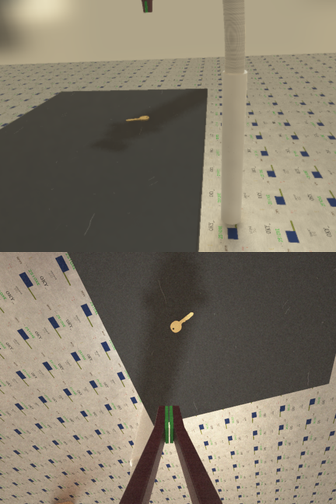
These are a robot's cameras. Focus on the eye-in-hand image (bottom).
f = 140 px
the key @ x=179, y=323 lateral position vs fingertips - right: 24 mm
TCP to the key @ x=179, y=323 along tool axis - 245 mm
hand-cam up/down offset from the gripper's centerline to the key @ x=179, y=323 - up: 39 mm
